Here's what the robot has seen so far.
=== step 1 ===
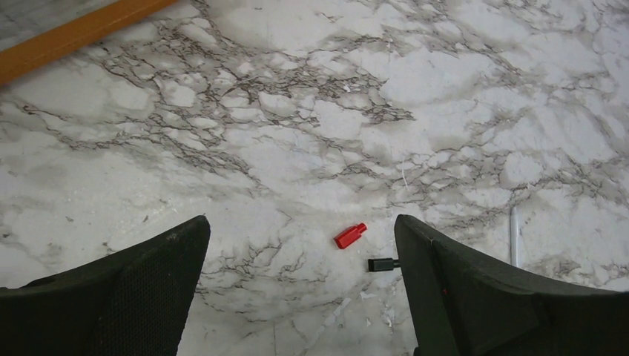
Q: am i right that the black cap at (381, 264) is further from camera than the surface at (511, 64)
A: No.
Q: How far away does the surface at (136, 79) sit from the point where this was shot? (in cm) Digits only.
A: 29.0
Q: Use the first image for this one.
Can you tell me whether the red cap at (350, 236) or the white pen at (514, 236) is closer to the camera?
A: red cap
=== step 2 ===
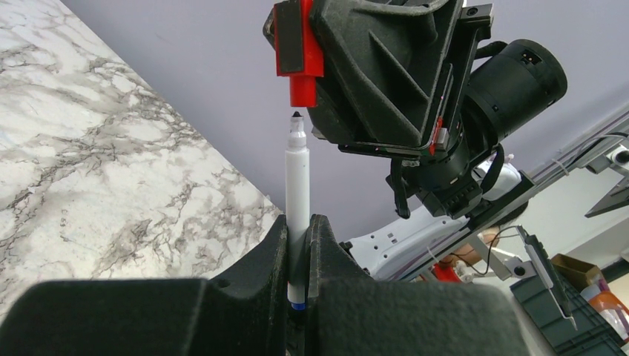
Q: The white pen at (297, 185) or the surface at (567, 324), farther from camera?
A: surface at (567, 324)
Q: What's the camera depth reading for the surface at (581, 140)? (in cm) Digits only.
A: 65.8
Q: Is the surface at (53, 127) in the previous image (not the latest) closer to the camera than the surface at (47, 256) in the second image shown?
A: Yes.
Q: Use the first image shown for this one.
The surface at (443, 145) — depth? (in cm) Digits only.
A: 38.9
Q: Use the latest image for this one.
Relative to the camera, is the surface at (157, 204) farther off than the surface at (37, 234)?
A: Yes.
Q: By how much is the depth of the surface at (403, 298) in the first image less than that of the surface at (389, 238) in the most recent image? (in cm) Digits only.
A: 14.1
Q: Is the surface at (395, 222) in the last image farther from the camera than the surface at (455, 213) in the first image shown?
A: Yes.
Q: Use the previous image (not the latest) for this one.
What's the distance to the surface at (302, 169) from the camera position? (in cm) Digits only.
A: 32.6
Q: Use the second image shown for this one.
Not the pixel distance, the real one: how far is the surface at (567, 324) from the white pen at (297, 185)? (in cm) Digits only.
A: 258.1
